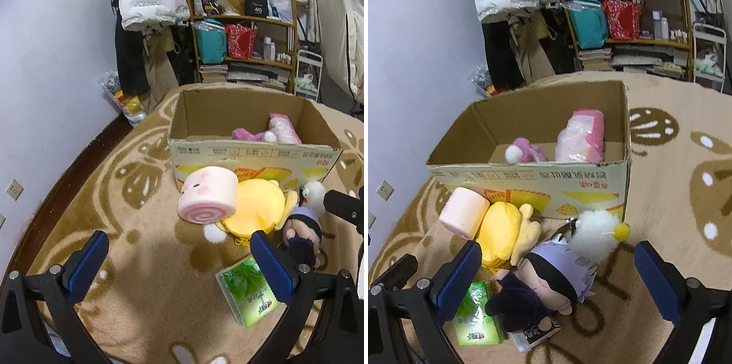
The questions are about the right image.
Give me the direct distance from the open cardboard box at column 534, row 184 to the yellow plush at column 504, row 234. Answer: 5.8 centimetres.
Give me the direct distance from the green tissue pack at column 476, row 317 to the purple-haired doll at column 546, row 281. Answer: 9.2 centimetres.
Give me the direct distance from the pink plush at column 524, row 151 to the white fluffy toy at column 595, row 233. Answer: 11.0 centimetres.
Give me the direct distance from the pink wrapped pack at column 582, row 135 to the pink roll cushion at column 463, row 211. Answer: 16.6 centimetres.
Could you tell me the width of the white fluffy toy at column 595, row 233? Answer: 5.4 centimetres.
